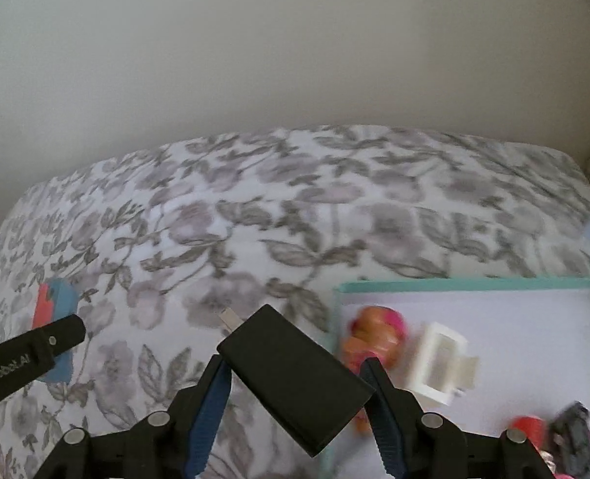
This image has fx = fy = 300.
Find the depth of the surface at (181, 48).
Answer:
It's about 381 millimetres away.
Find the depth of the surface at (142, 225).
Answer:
It's about 341 millimetres away.
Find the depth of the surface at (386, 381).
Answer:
It's about 89 millimetres away.
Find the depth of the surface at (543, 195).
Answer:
It's about 275 millimetres away.
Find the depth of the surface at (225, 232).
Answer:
It's about 302 millimetres away.
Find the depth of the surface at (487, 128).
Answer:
It's about 383 millimetres away.
